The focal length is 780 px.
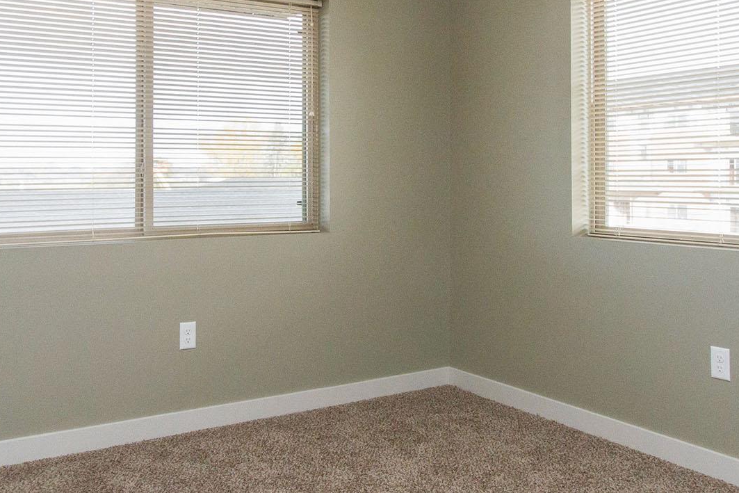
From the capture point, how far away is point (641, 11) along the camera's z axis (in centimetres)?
322

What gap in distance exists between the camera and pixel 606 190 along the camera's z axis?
343 centimetres

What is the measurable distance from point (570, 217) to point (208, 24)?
1.81 m

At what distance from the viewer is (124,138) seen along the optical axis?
3.23m

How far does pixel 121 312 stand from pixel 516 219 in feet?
6.01

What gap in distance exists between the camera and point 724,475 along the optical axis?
2.94 m

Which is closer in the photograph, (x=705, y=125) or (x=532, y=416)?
(x=705, y=125)

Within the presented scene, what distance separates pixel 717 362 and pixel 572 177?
944 mm

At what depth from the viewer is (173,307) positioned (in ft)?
11.0

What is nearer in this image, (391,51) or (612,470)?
(612,470)

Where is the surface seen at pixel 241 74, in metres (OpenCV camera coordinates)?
(-0.59, -0.80, 3.52)

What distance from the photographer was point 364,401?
12.7ft

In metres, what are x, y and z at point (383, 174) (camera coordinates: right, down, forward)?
(0.06, -0.37, 3.92)

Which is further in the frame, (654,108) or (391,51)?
(391,51)

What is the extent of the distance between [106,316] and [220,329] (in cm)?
51

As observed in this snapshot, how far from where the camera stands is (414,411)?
12.2 ft

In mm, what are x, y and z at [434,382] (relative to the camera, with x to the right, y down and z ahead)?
(328, 695, 4178)

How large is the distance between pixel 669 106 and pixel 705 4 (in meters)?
0.41

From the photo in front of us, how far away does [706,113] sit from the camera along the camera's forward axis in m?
3.03

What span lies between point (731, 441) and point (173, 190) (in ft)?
7.83

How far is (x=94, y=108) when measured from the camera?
3.14m
